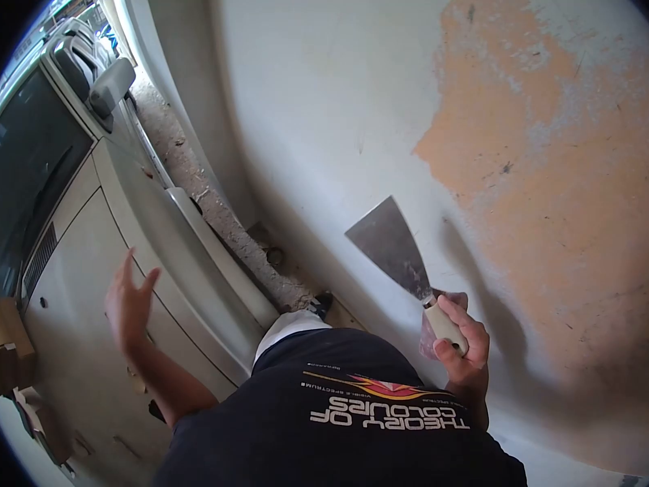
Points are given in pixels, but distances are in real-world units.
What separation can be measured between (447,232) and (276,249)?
145.2 cm

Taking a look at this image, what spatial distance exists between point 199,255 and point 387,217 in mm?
636

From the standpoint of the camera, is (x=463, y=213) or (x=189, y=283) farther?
(x=189, y=283)

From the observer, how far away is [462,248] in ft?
0.986

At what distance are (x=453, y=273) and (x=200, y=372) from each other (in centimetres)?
61.3

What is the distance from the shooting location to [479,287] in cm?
32.0

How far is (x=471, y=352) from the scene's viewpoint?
240 mm

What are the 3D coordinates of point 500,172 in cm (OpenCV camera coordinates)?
(16.0, -6.8, 18.2)

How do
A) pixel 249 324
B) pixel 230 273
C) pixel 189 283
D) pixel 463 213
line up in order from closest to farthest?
pixel 463 213
pixel 189 283
pixel 249 324
pixel 230 273

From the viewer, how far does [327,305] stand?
1.359m

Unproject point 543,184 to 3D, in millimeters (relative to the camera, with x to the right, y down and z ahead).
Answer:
(184, -53, 147)

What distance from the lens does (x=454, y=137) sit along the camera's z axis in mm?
200

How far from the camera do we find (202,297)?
59.8 centimetres

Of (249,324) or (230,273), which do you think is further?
(230,273)

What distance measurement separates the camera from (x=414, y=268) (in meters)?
0.263

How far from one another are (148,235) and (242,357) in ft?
1.361

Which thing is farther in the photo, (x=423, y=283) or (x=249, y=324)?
(x=249, y=324)

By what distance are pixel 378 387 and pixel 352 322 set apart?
3.820ft

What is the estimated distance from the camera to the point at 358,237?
0.933ft

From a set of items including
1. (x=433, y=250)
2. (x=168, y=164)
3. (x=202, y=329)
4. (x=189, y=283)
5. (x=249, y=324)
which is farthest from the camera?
(x=168, y=164)

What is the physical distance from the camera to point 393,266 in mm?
275

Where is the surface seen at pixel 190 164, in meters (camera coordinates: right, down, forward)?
(-1.091, -0.649, 1.755)

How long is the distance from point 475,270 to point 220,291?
0.648m
